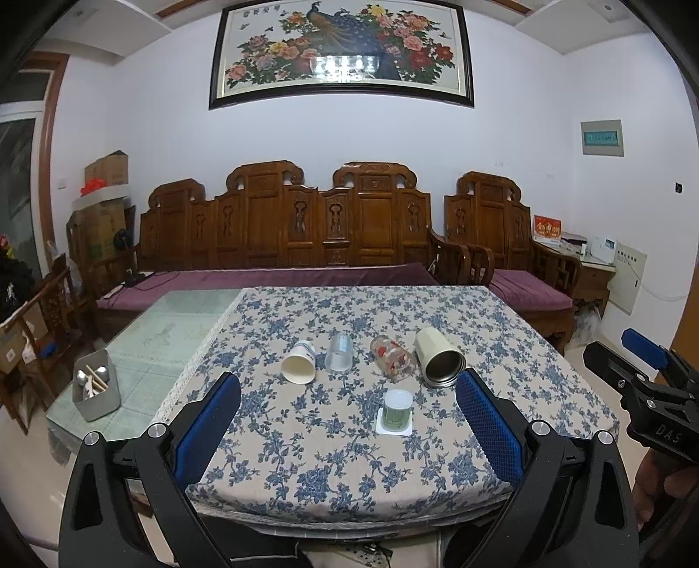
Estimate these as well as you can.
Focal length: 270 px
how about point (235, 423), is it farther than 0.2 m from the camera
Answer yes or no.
yes
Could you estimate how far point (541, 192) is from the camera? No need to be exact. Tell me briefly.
Estimated at 1.5 m.
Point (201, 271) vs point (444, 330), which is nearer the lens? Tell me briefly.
Point (444, 330) is closer to the camera.
